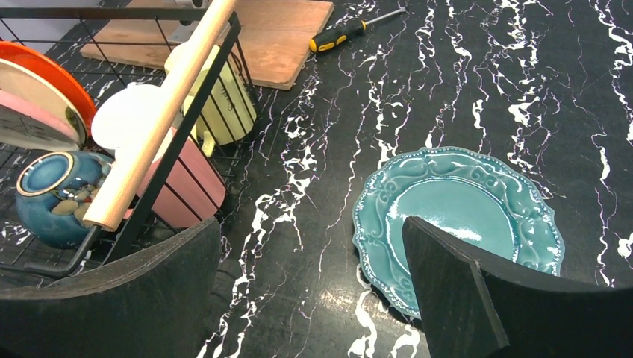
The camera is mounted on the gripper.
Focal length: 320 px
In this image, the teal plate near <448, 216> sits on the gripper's right.
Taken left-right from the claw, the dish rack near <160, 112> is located eleven centimetres left.
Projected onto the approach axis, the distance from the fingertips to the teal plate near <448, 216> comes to twelve centimetres.
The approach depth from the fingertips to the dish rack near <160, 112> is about ten centimetres.
